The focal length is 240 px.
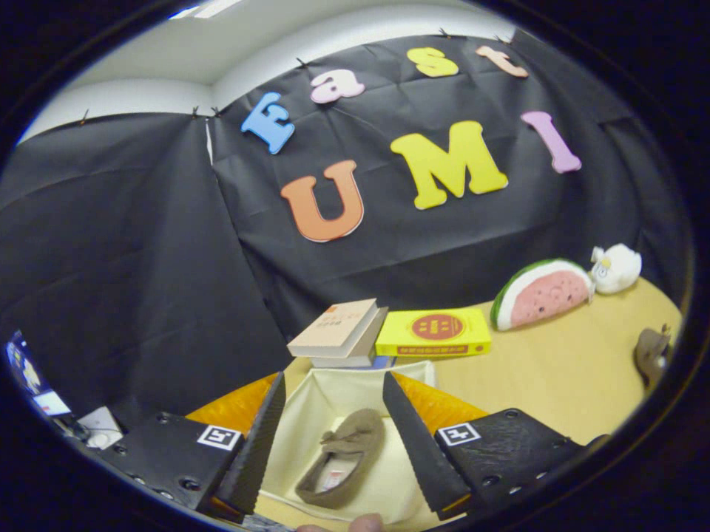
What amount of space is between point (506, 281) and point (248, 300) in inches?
41.73

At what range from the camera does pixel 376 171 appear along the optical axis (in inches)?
31.66

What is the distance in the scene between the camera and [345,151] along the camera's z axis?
0.813 m

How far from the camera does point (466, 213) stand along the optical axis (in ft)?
2.458

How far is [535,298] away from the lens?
0.450 metres

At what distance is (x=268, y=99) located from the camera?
78.1 cm

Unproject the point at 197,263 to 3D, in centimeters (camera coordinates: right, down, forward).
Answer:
(-63.0, -1.5, 81.0)

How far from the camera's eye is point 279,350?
1.040m

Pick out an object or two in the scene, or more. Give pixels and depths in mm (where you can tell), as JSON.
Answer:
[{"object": "watermelon-slice plush", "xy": [541, 293], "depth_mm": 443}, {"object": "yellow book", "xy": [435, 333], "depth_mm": 528}, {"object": "white plush toy", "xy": [617, 267]}, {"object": "desk", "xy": [563, 369]}, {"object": "orange storage box", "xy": [299, 424], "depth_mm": 282}, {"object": "tan-covered book", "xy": [337, 328], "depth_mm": 630}]

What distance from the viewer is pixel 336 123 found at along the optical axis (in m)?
0.781

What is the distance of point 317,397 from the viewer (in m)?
0.339

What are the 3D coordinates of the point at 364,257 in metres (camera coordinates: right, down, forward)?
(0.038, -0.037, 0.895)

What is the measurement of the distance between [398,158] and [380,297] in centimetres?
60.3

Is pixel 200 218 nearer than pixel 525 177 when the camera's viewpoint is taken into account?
No

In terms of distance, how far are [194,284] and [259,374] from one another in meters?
0.541

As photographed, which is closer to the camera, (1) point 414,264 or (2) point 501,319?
(2) point 501,319

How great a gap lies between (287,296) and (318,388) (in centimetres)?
73.7

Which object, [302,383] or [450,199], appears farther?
[450,199]
